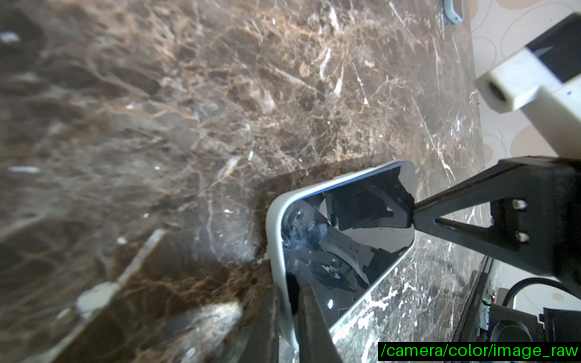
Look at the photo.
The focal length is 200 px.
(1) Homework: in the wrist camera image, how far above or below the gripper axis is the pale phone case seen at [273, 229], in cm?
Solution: 2.9cm up
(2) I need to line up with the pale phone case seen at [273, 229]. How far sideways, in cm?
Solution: 0.6cm left
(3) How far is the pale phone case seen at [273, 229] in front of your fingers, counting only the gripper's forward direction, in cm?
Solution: about 1.1cm
